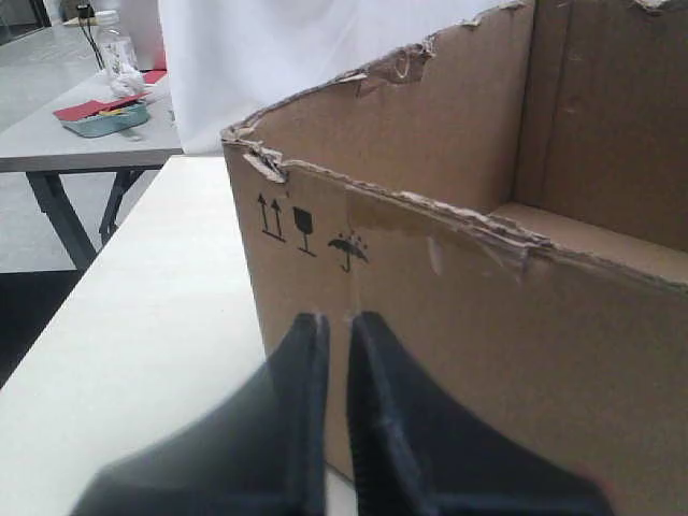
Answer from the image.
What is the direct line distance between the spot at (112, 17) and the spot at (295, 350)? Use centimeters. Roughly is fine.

125 cm

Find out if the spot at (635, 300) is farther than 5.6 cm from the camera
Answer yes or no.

yes

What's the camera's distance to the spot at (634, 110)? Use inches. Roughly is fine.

16 in

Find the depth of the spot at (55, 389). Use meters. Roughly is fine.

0.39 m

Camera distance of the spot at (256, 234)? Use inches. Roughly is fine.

9 in

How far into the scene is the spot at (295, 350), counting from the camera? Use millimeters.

95 mm

